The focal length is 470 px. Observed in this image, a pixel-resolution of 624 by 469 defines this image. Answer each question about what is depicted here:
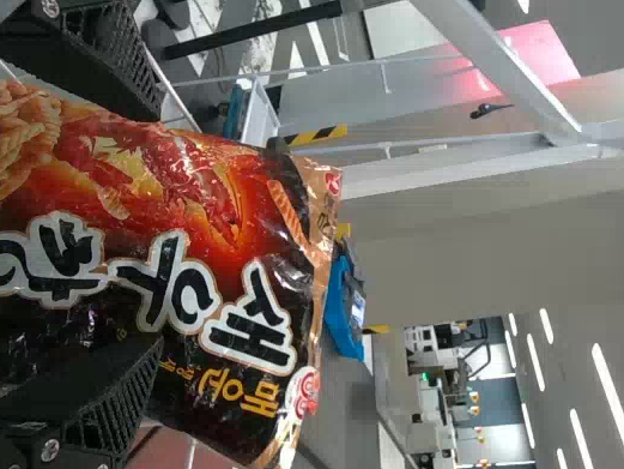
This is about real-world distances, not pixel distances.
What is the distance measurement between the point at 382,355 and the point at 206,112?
14.303ft

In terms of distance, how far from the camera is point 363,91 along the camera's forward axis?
7.485ft

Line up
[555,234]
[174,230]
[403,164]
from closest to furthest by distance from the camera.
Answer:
[174,230] → [403,164] → [555,234]

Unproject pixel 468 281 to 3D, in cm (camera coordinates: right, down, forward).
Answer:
(64.4, 19.3, 190.5)

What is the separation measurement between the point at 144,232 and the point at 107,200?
0.070 feet

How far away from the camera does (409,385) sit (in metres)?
6.503

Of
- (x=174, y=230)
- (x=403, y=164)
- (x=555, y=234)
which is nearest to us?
(x=174, y=230)

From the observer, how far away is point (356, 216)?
1.808 meters

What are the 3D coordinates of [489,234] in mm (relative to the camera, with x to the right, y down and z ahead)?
(657, 0, 1713)

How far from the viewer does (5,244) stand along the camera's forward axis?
18.1cm

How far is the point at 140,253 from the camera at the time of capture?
193 millimetres

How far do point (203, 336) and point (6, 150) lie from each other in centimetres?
11.1

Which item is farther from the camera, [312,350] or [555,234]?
[555,234]

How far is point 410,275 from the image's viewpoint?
1.887m

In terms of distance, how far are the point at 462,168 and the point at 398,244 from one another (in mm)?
1522

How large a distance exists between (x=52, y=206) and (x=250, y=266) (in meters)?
0.083

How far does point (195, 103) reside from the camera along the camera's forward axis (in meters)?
2.475

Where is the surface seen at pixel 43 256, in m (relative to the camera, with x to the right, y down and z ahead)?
(-0.100, 0.008, 0.182)

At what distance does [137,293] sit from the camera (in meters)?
0.190

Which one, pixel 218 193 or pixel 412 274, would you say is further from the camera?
pixel 412 274

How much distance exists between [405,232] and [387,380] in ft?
15.285

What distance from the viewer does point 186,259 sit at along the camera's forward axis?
0.199 m

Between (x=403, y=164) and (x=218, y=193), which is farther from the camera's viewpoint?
(x=403, y=164)
